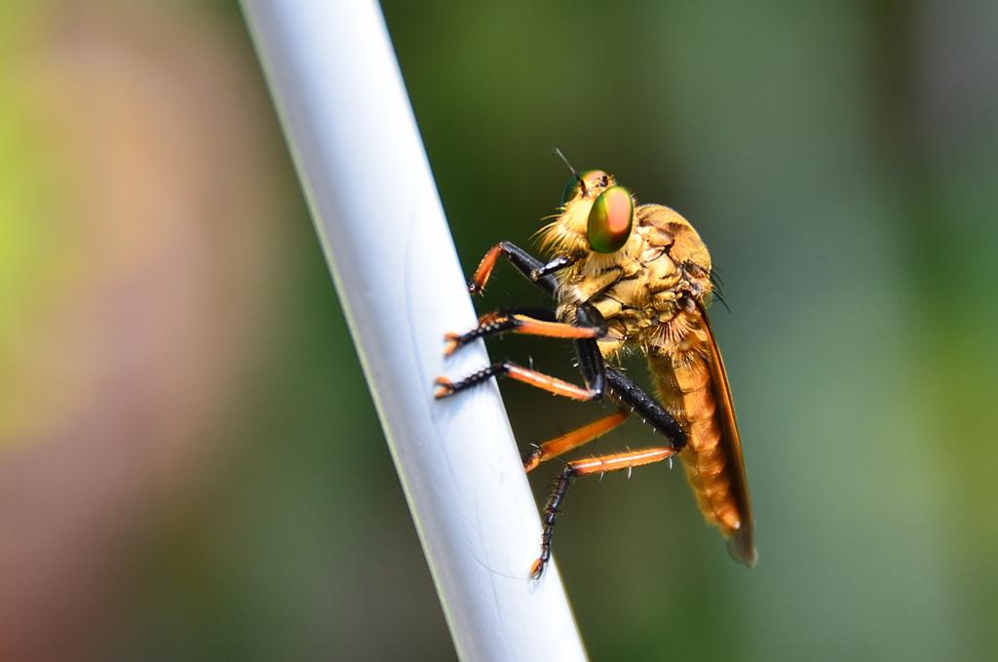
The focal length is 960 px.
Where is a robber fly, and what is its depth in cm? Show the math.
Pixel: (619, 313)
Endpoints: (558, 151), (748, 564)
Span in the image = √((748 − 558)² + (564 − 151)²) = 455 px
Actual span ≈ 2.1 cm
Depth = focal length × actual span ÷ span in the image = 960 × 2.1 ÷ 455 = 4.4 cm
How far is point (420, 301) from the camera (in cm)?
2.1
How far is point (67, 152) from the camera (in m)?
0.064
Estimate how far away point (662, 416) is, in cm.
4.6
